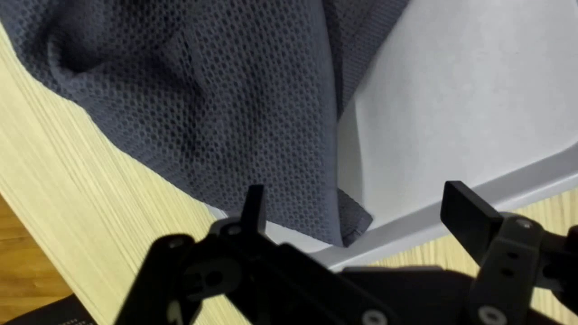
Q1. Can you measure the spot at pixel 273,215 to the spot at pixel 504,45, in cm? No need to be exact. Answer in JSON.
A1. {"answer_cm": 19}

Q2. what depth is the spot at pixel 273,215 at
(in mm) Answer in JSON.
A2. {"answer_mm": 251}

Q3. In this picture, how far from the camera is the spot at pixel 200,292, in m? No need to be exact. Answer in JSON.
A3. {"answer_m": 0.10}

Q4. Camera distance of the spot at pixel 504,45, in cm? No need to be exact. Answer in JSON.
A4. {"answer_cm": 21}

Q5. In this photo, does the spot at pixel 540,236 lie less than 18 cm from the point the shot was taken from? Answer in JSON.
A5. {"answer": true}

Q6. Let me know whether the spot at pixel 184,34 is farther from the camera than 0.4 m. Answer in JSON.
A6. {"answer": false}

